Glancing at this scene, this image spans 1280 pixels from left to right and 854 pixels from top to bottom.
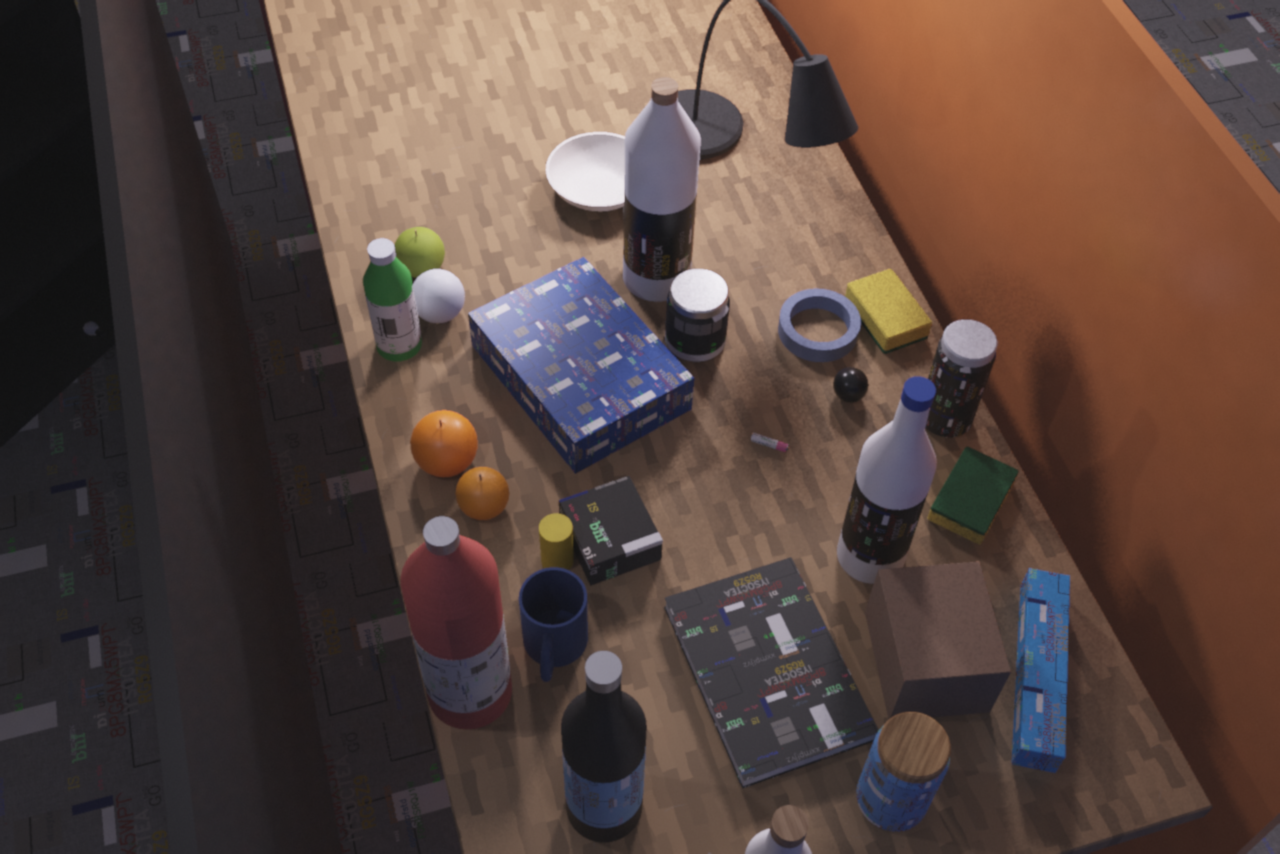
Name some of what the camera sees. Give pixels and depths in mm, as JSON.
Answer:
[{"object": "box", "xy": [936, 640], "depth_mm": 1382}, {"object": "book", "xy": [769, 672], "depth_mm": 1438}]

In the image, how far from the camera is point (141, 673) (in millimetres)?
2469

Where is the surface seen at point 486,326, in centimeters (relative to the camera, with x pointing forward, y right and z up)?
(165.6, -18.3, 12.0)

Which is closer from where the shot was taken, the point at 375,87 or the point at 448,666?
the point at 448,666

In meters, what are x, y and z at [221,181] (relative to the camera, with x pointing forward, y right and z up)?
(3.209, -0.969, 0.569)

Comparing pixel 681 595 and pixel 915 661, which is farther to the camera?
pixel 681 595

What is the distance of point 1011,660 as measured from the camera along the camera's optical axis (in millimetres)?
1475

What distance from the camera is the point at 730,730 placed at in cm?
139.9

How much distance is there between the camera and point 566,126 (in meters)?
1.959

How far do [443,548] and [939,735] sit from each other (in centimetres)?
48.9

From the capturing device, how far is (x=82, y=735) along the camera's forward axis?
239.8cm

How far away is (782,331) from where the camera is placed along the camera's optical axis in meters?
1.718

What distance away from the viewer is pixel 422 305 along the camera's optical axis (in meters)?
1.694

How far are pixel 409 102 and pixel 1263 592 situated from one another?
1289 mm

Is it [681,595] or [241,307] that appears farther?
[241,307]

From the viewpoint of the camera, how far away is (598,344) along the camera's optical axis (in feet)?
5.390

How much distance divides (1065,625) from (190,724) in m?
0.876

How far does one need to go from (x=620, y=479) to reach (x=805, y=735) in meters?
0.351
